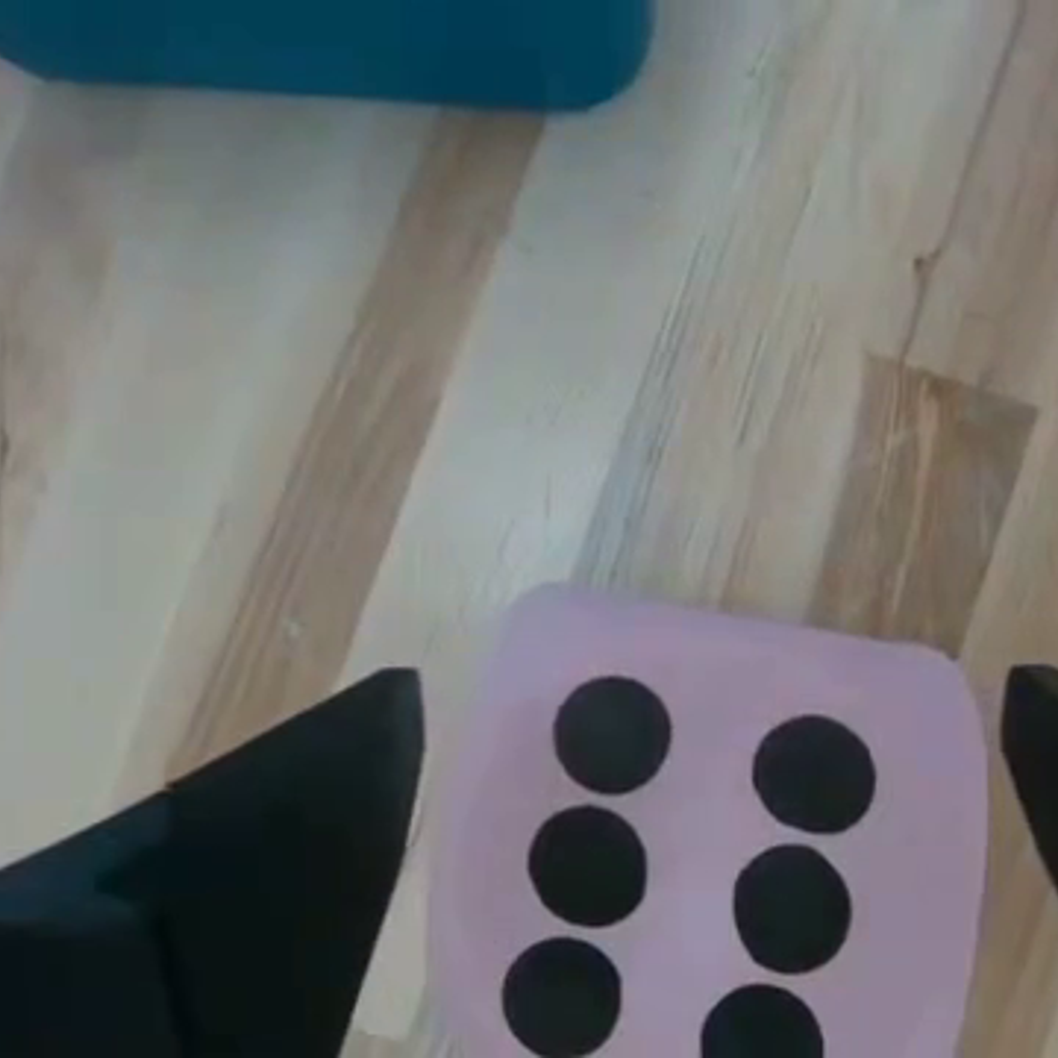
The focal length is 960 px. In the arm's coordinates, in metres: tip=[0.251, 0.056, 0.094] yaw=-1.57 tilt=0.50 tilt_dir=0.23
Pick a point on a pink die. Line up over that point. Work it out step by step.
Pink die: at (712, 839)
Going straight down, the gripper lands at: (736, 698)
Offset right in the picture ≈ -0.003 m
Offset up in the picture ≈ -0.020 m
Picture right, in the arm's axes = (cos(yaw), sin(yaw)) = (cos(-1.57), sin(-1.57)) = (0.001, -1.000)
Picture up, in the arm's axes = (-sin(yaw), cos(yaw)) = (1.000, 0.001)
Move = offset right × picture right + offset up × picture up = -0.003 × (0.001, -1.000) + (-0.020) × (1.000, 0.001) = (-0.020, 0.003) m
Target = tip + move = (0.251, 0.056) + (-0.020, 0.003) = (0.231, 0.059) m
Length of the move = √((-0.020)² + 0.003²) = 0.02022 m
Lined up before the move (within 0.02 m)? 0.02022 ≥ 0.02, so no
